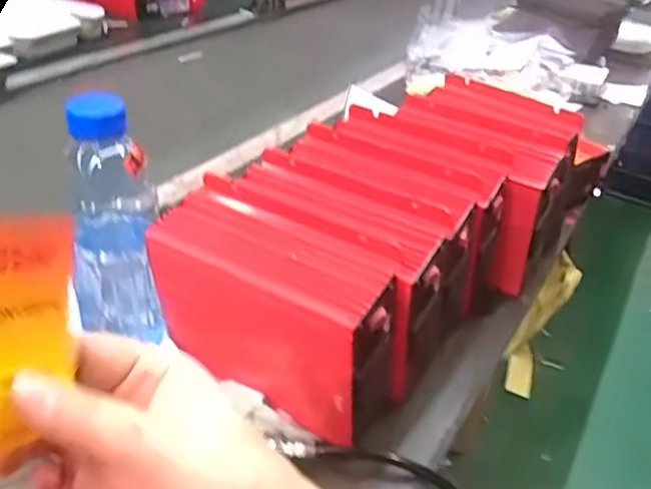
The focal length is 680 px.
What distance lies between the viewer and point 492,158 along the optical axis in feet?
1.936

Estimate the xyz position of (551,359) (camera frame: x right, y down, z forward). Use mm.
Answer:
(533, 271, 1615)

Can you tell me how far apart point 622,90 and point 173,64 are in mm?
792

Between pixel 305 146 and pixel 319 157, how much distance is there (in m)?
0.016

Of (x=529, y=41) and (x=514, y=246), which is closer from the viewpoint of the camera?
(x=514, y=246)

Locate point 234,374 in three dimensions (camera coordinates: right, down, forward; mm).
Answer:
(-70, 100, 527)

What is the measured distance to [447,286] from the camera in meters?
0.531

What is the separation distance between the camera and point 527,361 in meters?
1.596

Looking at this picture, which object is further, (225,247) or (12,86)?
(12,86)

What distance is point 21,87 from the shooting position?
3.282ft

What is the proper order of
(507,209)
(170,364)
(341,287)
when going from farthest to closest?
(507,209), (341,287), (170,364)

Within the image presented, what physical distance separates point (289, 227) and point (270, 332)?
74 millimetres

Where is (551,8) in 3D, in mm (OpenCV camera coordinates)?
(386, -403, 1170)

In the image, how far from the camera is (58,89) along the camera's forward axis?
1024mm

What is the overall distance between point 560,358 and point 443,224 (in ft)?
4.109

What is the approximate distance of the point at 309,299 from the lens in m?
0.420

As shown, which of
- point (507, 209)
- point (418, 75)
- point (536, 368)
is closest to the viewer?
point (507, 209)

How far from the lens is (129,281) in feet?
1.723

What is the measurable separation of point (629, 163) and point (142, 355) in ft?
7.237

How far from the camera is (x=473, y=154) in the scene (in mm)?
593

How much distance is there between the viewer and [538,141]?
62.6cm

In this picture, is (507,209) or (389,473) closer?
(389,473)

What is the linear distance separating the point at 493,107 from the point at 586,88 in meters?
0.529
